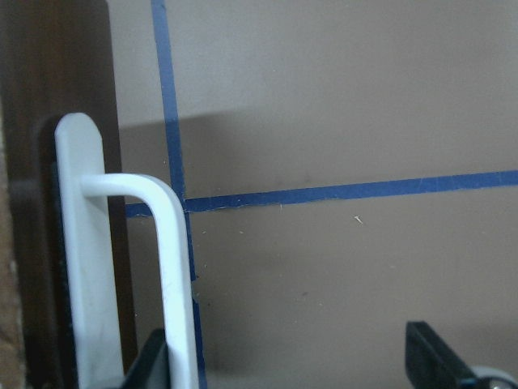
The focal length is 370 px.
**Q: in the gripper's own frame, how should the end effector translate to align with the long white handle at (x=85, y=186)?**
Left by 0.072 meters and up by 0.064 meters.

